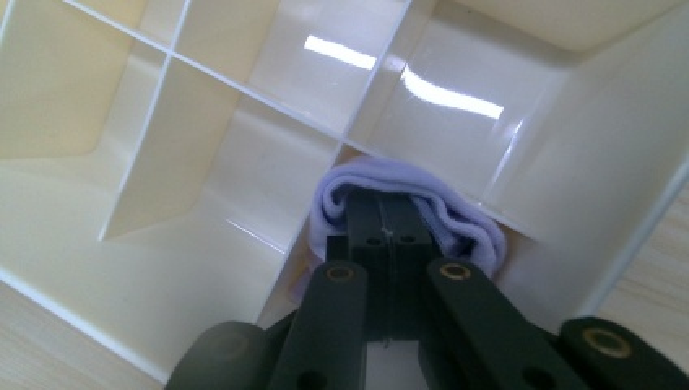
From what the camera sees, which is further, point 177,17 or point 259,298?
point 177,17

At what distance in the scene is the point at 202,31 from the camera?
109 millimetres

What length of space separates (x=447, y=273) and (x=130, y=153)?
15.5cm

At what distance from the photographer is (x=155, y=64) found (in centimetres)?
15.5

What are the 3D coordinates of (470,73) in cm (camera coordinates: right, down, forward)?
(4.7, -4.5, 13.2)

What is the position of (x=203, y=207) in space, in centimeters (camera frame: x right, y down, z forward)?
(-6.2, 0.6, 15.7)

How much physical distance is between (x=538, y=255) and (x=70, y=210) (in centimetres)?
14.6

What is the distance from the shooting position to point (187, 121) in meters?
0.124

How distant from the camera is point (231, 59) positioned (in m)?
0.130

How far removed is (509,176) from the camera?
0.130 meters

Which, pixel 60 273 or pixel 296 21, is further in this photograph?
pixel 296 21

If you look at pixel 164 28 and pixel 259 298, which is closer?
pixel 259 298

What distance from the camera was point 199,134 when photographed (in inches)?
5.27

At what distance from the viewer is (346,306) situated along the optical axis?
0.060 metres

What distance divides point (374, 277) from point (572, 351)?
0.125ft

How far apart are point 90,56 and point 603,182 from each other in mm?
179

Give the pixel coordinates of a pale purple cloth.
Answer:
(463, 223)

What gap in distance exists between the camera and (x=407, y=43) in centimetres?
12.9
